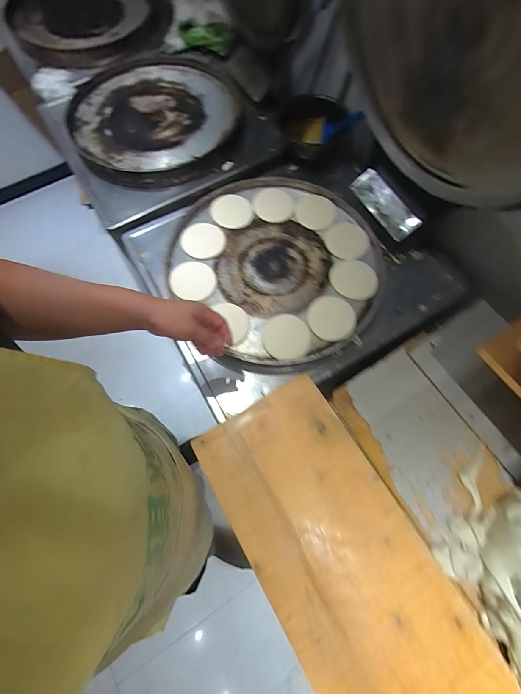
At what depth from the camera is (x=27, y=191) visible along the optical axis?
1.517m

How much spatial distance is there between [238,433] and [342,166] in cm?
75.1

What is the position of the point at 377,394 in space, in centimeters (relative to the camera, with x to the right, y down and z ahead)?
(25.5, 10.4, 66.6)

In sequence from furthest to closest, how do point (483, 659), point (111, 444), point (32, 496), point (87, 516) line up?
point (483, 659)
point (111, 444)
point (87, 516)
point (32, 496)

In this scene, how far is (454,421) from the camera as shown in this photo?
64.9 cm

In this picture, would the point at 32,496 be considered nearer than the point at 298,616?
Yes

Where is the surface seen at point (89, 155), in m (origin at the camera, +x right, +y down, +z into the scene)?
(-0.479, -0.535, 0.853)

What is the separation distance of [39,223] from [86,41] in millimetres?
880

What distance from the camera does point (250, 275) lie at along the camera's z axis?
29.33 inches

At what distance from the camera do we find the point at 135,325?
1.546 ft

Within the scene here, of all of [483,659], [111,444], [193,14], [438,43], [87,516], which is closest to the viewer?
[87,516]

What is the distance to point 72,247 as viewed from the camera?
160.8 cm

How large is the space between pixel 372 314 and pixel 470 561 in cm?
50.0

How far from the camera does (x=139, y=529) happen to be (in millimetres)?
313

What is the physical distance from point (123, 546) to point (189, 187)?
85.8cm

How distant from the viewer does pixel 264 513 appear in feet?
1.913

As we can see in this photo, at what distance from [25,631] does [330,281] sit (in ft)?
2.356

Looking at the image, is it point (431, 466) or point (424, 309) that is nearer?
point (431, 466)

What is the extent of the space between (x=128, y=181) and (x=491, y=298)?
1.005 meters

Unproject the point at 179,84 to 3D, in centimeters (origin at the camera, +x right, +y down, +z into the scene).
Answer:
(-24.4, -78.8, 91.6)

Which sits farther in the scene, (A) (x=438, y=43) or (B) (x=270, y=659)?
(B) (x=270, y=659)

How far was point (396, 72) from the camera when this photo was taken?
678mm

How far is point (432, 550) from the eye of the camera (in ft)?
1.868
